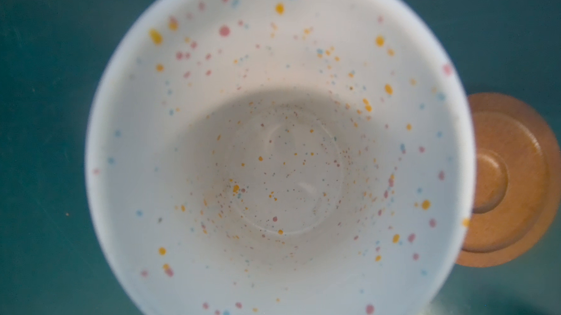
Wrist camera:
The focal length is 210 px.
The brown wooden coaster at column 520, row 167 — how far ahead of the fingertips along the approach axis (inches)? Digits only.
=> 2.7
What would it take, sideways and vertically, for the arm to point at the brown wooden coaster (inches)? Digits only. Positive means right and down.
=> [6.2, -1.1]
